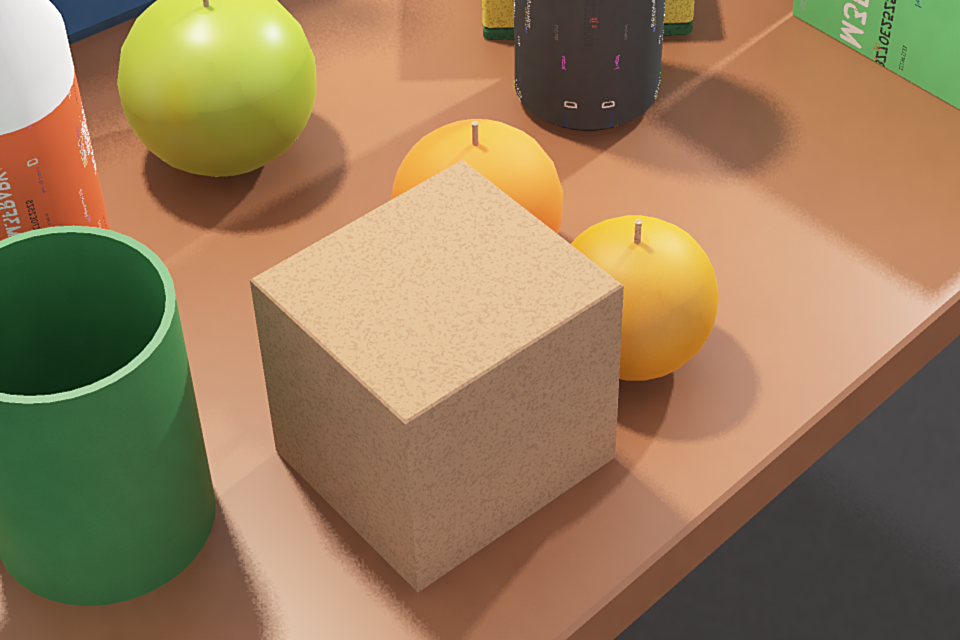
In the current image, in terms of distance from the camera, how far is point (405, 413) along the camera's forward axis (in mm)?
576

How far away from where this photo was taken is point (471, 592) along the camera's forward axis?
0.638 metres

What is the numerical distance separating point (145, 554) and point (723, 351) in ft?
0.766

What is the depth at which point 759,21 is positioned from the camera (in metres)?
0.857

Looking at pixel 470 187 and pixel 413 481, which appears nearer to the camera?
pixel 413 481

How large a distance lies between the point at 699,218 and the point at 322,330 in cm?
22.1

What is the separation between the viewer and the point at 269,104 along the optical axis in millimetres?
746

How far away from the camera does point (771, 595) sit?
1669mm

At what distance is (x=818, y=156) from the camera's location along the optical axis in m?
0.791

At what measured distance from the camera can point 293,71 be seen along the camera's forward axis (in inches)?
29.61

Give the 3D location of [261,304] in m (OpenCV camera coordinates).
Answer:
(-0.073, -0.005, 0.622)

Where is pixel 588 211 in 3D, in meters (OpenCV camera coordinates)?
(0.045, -0.045, 0.770)

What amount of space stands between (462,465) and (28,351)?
0.159 m

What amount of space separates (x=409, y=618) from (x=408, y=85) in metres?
0.286

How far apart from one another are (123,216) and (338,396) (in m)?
0.207

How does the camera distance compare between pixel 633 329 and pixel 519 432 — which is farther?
pixel 633 329

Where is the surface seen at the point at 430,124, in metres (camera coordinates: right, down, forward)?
(-0.022, -0.085, 0.811)

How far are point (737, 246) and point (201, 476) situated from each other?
0.804 feet

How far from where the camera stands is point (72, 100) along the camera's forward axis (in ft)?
2.156

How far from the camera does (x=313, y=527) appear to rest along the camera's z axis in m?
0.659

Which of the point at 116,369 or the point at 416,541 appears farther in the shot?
the point at 116,369
